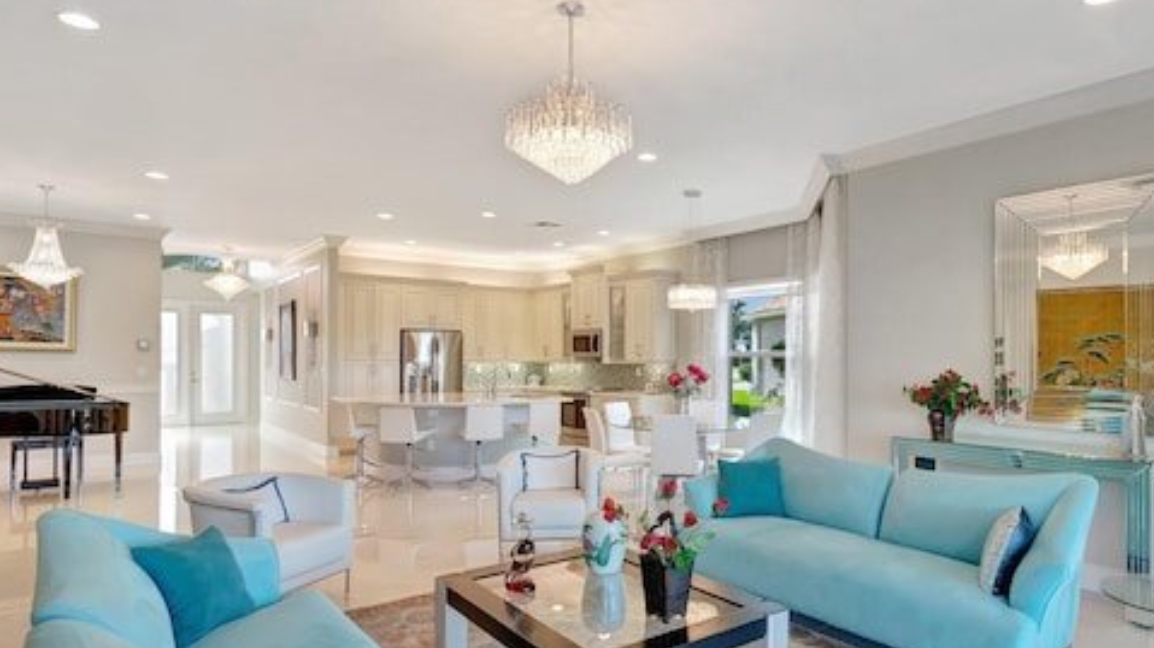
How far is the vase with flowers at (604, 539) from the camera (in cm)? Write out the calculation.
Edge pixels: (605, 495), (605, 575)
True size ≈ 32.3 cm
Size in pixels = 575 − 495 = 80 px
Focal length ≈ 720 px
Distance = focal length × true size / size in pixels = 720 × 32.3 / 80 = 290.7 cm
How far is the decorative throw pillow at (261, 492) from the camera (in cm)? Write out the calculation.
Edge pixels: (226, 493), (280, 477)
True size ≈ 30.6 cm
Size in pixels = √((280 − 226)² + (493 − 477)²) = 56 px
Distance = focal length × true size / size in pixels = 720 × 30.6 / 56 = 393.4 cm
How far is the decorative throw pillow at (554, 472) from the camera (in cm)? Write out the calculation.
Edge pixels: (521, 471), (579, 469)
True size ≈ 39.8 cm
Size in pixels = √((579 − 521)² + (471 − 469)²) = 58 px
Distance = focal length × true size / size in pixels = 720 × 39.8 / 58 = 494.1 cm
